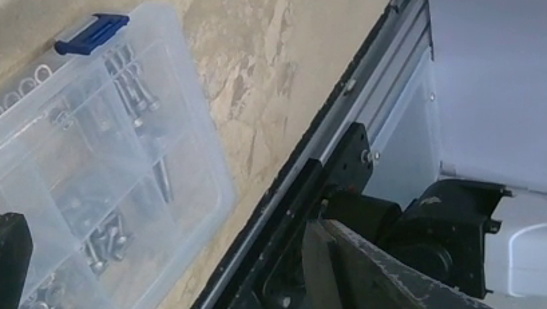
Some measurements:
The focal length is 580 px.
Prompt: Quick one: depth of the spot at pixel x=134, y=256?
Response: Close to 30.1 cm.

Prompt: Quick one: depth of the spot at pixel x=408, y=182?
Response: Close to 74.2 cm.

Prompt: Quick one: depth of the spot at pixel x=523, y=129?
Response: Close to 74.2 cm.

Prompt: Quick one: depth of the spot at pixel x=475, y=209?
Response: Close to 45.1 cm.

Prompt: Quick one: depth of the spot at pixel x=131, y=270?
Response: Close to 29.7 cm.

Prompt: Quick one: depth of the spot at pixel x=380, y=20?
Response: Close to 59.9 cm.

